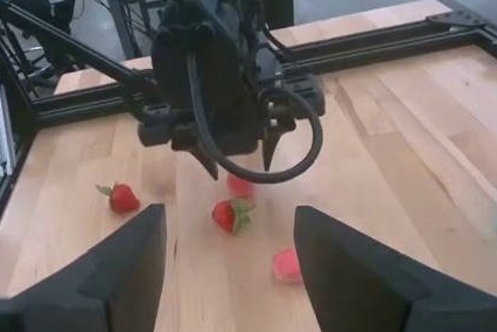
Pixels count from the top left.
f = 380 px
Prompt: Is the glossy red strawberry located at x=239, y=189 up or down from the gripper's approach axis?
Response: Down.

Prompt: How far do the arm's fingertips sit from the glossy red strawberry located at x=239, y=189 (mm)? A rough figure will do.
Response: 325 millimetres.

